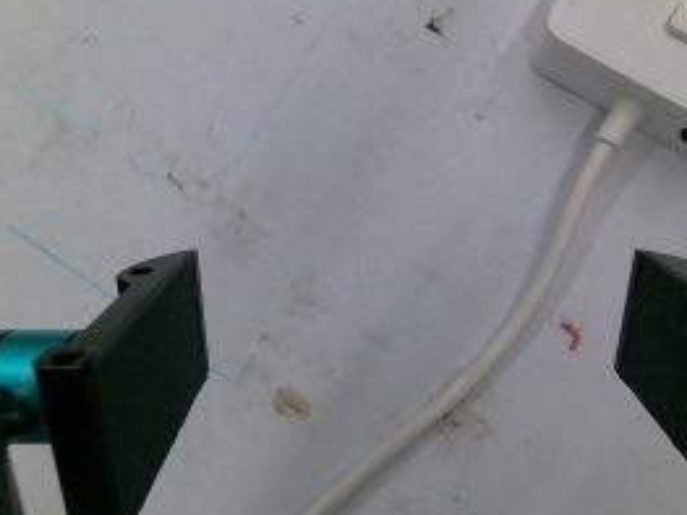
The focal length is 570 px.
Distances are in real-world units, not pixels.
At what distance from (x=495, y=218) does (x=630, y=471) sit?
10.8cm

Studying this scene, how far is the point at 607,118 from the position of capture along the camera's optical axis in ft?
0.676

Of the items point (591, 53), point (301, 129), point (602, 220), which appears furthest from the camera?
point (301, 129)

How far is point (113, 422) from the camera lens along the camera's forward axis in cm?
7.4

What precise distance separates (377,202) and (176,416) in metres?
0.150

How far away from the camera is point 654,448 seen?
204 mm

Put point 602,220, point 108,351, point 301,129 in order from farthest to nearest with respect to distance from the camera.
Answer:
1. point 301,129
2. point 602,220
3. point 108,351

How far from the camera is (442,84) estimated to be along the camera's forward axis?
233mm

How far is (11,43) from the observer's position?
0.870 feet

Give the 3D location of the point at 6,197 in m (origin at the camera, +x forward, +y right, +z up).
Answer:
(0.256, -0.149, 0.026)

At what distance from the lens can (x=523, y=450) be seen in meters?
0.211

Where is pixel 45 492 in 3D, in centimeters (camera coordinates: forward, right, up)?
(23.7, -12.5, -9.9)

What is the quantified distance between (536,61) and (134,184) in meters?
0.173

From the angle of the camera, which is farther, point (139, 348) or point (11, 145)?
point (11, 145)

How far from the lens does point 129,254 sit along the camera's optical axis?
0.800ft

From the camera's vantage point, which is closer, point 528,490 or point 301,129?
point 528,490

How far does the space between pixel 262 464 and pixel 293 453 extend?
13 mm

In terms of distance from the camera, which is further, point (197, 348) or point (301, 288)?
point (301, 288)

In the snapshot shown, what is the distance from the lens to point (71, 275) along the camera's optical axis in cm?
24.7

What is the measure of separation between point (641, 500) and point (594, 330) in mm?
65

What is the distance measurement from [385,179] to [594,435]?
0.128 metres

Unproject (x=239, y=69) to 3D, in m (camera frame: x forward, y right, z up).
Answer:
(0.247, -0.044, 0.080)

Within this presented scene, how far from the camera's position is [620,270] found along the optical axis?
0.701 ft
